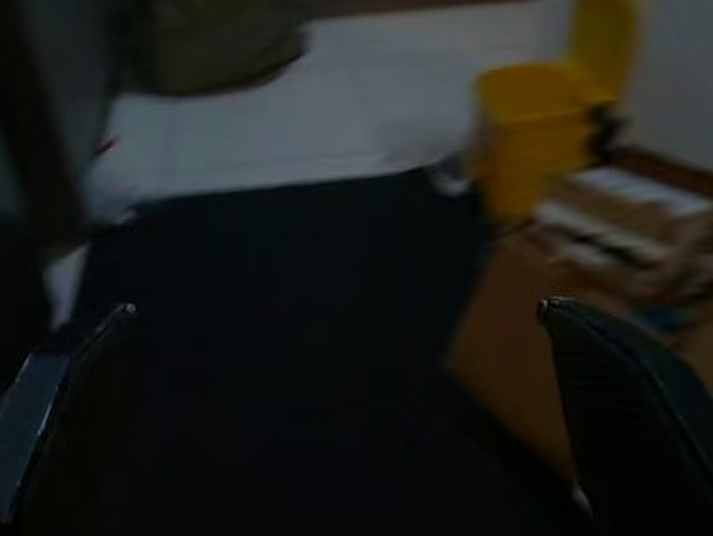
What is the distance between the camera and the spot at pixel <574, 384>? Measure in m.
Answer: 0.108 meters
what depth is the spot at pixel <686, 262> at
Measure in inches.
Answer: 32.6 inches
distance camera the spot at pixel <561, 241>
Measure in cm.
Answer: 88.2 centimeters
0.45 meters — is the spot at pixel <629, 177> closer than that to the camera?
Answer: no
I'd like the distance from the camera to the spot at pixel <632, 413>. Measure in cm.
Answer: 8.8 centimeters
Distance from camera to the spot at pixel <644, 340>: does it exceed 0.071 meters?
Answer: yes
